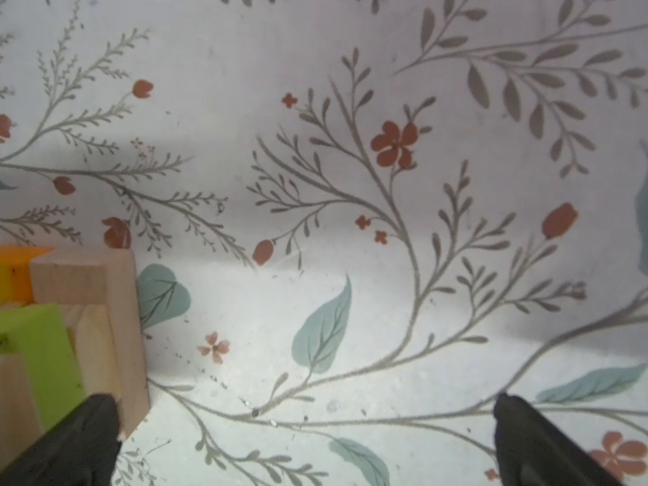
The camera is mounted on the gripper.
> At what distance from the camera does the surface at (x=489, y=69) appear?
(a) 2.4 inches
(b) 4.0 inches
(b)
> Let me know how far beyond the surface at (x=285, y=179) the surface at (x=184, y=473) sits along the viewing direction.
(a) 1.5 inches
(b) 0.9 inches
(a)
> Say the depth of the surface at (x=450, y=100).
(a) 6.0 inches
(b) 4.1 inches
(b)
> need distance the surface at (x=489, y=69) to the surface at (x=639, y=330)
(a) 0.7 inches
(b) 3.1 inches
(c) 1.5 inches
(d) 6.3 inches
(b)
